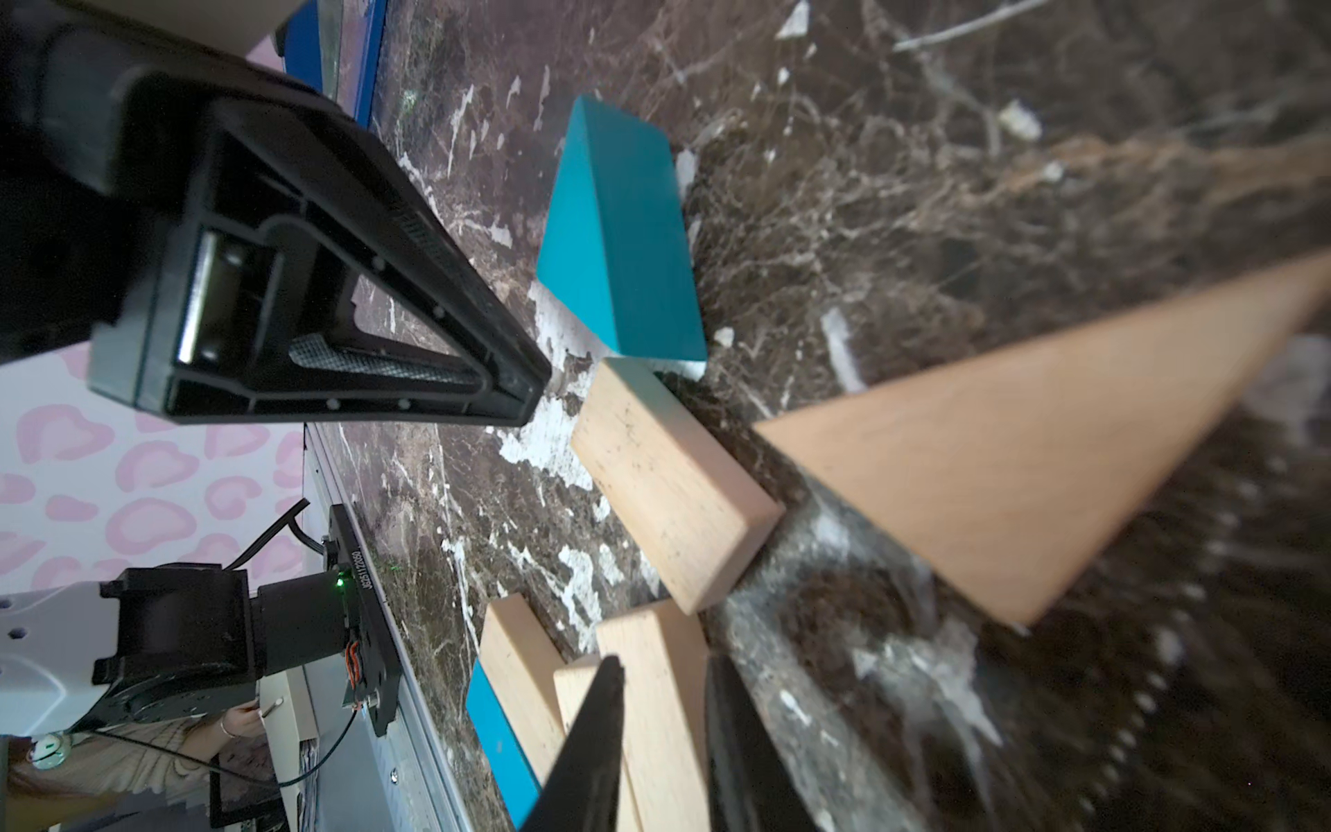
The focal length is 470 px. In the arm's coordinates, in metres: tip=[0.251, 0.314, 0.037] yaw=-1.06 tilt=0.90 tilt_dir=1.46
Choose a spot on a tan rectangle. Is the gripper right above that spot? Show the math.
Tan rectangle: at (670, 490)
Spot straight below the gripper: (742, 642)
Error right in the image ≈ -0.008 m
Error up in the image ≈ 0.035 m
Image right, in the arm's axes = (cos(yaw), sin(yaw)) = (cos(-1.06), sin(-1.06)) = (0.489, -0.872)
Image up, in the arm's axes = (-sin(yaw), cos(yaw)) = (0.872, 0.489)
Move = error right · image right + error up · image up = -0.008 · (0.489, -0.872) + 0.035 · (0.872, 0.489) = (0.027, 0.024) m
New position = tip + move = (0.251, 0.314) + (0.027, 0.024) = (0.278, 0.338) m
Length of the move = √(0.027² + 0.024²) = 0.036 m
Lined up (within 0.02 m)? 0.036 ≥ 0.02, so no
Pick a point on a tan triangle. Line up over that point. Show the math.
Tan triangle: at (1010, 445)
Spot straight below the gripper: (742, 642)
Error right in the image ≈ 0.059 m
Error up in the image ≈ 0.047 m
Image right, in the arm's axes = (cos(yaw), sin(yaw)) = (cos(-1.06), sin(-1.06)) = (0.489, -0.872)
Image up, in the arm's axes = (-sin(yaw), cos(yaw)) = (0.872, 0.489)
Move = error right · image right + error up · image up = 0.059 · (0.489, -0.872) + 0.047 · (0.872, 0.489) = (0.070, -0.028) m
New position = tip + move = (0.251, 0.314) + (0.070, -0.028) = (0.321, 0.286) m
Length of the move = √(0.070² + (-0.028)²) = 0.075 m
Lined up before moving (within 0.02 m)? 0.075 ≥ 0.02, so no
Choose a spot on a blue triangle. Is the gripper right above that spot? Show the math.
Blue triangle: at (618, 237)
Spot straight below the gripper: (742, 642)
Error right in the image ≈ -0.012 m
Error up in the image ≈ 0.088 m
Image right, in the arm's axes = (cos(yaw), sin(yaw)) = (cos(-1.06), sin(-1.06)) = (0.489, -0.872)
Image up, in the arm's axes = (-sin(yaw), cos(yaw)) = (0.872, 0.489)
Move = error right · image right + error up · image up = -0.012 · (0.489, -0.872) + 0.088 · (0.872, 0.489) = (0.071, 0.053) m
New position = tip + move = (0.251, 0.314) + (0.071, 0.053) = (0.322, 0.367) m
Length of the move = √(0.071² + 0.053²) = 0.089 m
Lined up (within 0.02 m)? 0.089 ≥ 0.02, so no
